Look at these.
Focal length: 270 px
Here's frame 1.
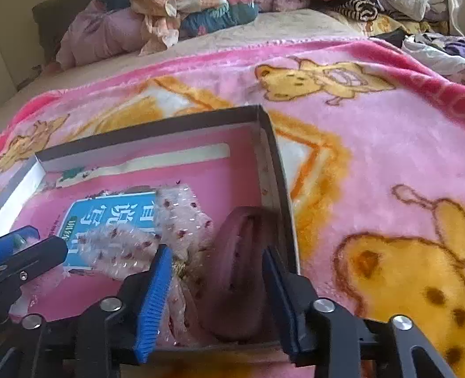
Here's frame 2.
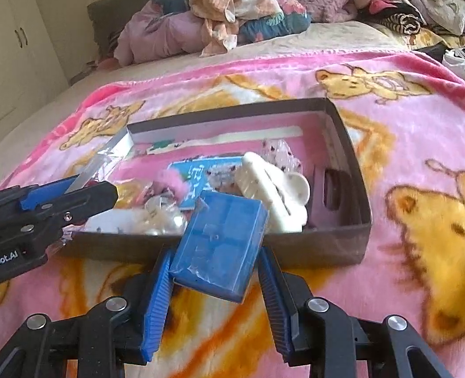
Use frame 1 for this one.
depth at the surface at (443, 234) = 152 millimetres.
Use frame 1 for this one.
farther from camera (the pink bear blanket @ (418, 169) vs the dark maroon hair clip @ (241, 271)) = The pink bear blanket.
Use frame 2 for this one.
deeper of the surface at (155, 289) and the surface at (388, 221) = The surface at (388, 221).
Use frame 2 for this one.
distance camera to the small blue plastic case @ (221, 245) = 108 millimetres.
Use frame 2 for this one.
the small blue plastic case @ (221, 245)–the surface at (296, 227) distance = 81 millimetres.
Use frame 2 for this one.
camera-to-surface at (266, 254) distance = 110 millimetres.
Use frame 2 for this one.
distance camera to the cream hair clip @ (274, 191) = 188 millimetres.
